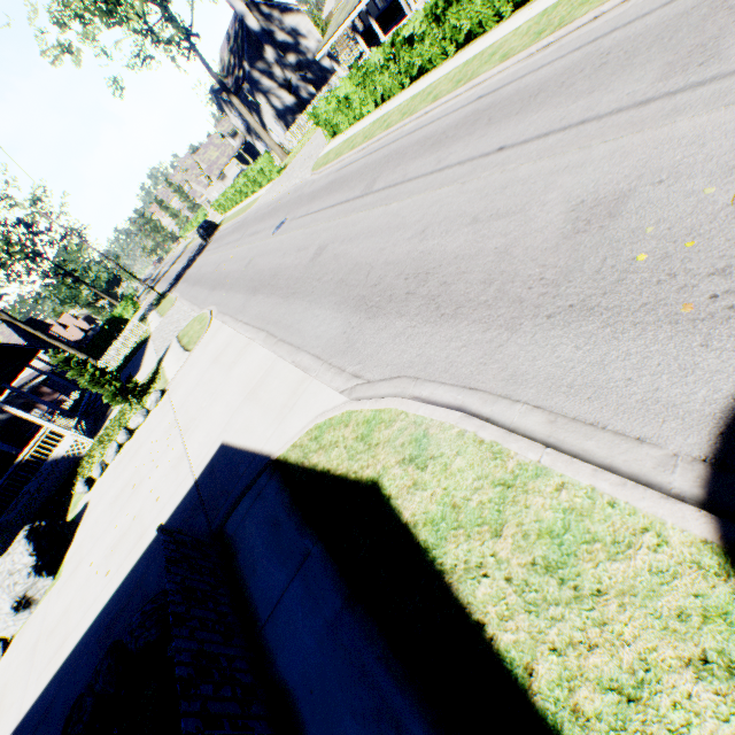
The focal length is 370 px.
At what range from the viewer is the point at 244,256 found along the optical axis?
770 inches

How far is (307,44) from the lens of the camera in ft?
131

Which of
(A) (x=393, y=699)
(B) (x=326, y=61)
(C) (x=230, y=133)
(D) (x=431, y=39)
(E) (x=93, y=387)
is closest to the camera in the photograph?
(A) (x=393, y=699)

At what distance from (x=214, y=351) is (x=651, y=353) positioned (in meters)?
12.1

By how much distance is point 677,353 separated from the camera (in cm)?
302

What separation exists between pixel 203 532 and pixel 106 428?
50.5 feet

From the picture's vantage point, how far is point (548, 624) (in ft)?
8.20

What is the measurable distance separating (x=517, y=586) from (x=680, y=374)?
209 centimetres

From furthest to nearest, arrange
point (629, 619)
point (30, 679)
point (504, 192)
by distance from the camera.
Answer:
point (30, 679) > point (504, 192) > point (629, 619)

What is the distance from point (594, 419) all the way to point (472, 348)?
1.71 metres

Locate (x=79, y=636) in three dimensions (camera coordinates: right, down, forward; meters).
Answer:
(-5.73, 5.37, 7.32)

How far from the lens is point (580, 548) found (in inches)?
103

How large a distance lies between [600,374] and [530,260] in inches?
80.9

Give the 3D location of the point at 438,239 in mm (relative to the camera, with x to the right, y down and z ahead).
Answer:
(1279, -2319, 6656)

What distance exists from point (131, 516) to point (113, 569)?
1.32 metres

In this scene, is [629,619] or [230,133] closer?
[629,619]

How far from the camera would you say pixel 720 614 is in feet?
6.65

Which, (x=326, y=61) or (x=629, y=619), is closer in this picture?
(x=629, y=619)

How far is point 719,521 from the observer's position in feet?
7.32

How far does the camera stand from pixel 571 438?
320 centimetres

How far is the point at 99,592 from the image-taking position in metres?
7.91

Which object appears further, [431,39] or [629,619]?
[431,39]

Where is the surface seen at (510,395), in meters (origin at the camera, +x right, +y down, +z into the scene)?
(1.50, 0.29, 3.85)
